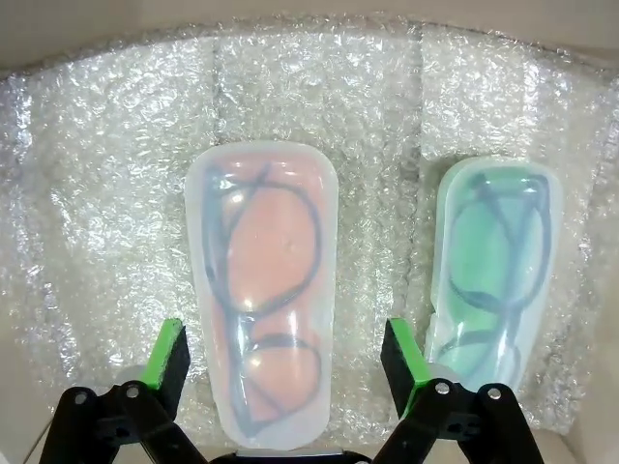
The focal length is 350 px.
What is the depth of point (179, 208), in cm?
15.8
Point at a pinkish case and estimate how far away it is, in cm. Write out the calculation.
Pixel: (261, 289)
Endpoints: (197, 295), (334, 295)
Size in the image = 334 - 197 = 137 px
True size ≈ 7.0 cm
Distance from the camera = focal length · true size / size in the image = 350 · 7.0 / 137 = 17.9 cm
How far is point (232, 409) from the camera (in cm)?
19.9
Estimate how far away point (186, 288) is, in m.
0.172
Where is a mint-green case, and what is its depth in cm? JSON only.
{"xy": [494, 260], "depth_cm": 14.8}
